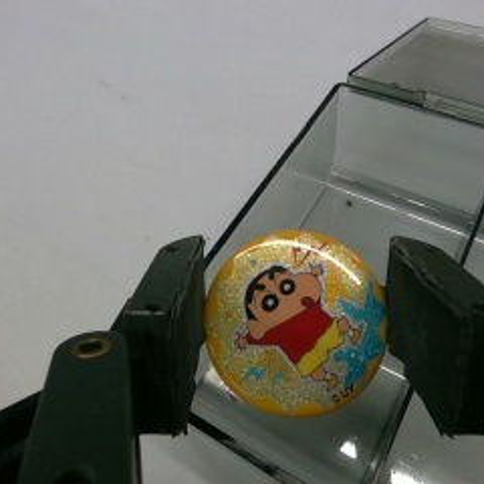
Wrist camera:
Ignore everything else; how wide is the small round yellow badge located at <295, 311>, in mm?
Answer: From the image, the width of the small round yellow badge located at <295, 311> is estimated at 38 mm.
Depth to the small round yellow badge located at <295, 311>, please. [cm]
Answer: The z-distance from the camera to the small round yellow badge located at <295, 311> is 9.0 cm.
